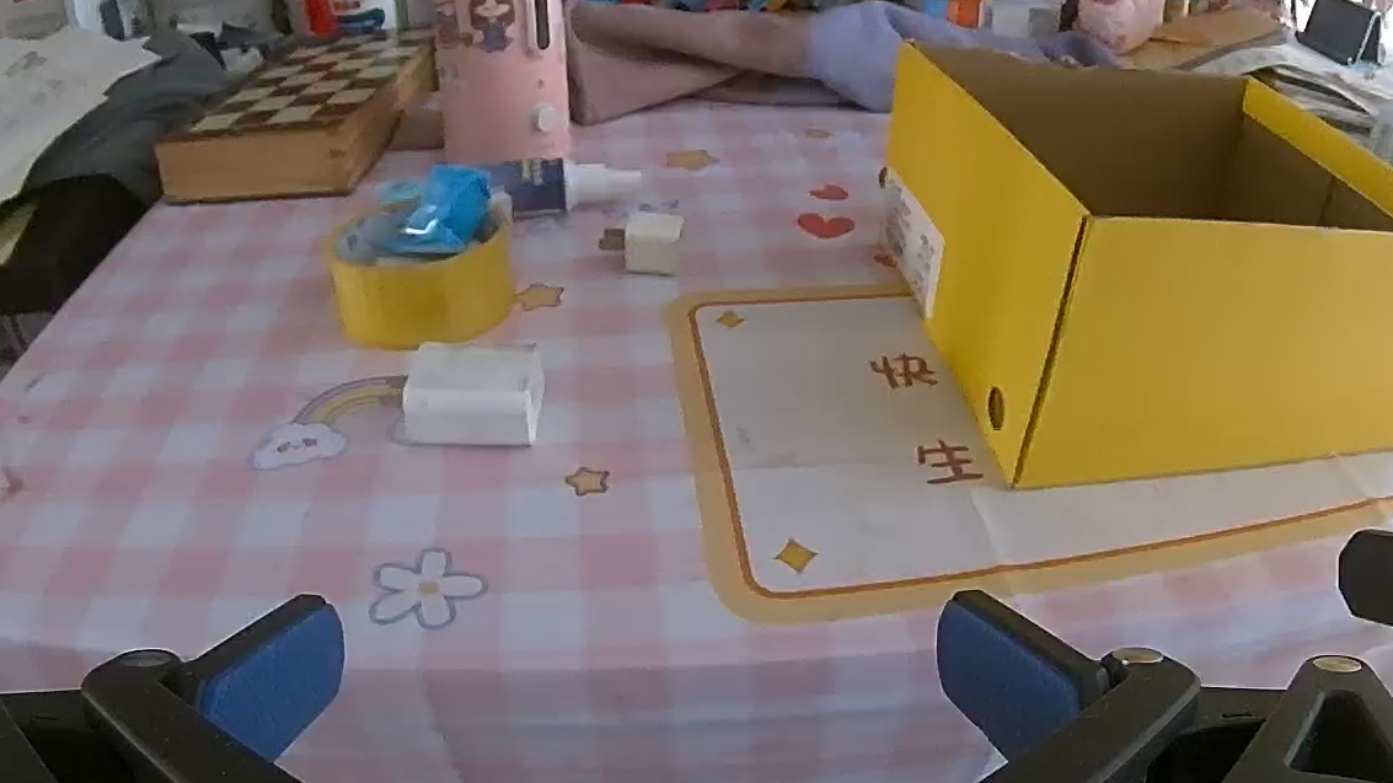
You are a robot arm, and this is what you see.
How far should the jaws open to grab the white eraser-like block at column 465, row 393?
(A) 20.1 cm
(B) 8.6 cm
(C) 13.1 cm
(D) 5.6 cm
(D)
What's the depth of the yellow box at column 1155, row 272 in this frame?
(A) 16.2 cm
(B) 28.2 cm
(B)
